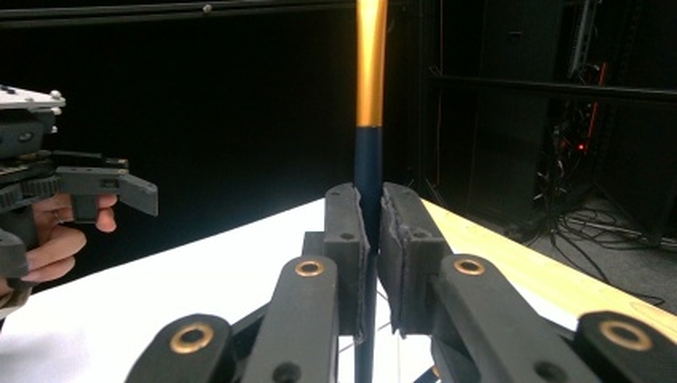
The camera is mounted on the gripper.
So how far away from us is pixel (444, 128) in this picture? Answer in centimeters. 151.9
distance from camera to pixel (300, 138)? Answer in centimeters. 115.7
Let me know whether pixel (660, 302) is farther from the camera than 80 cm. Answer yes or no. Yes
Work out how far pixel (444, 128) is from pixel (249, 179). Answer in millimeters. 882
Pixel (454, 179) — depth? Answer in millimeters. 1644
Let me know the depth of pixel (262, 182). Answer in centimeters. 114.5
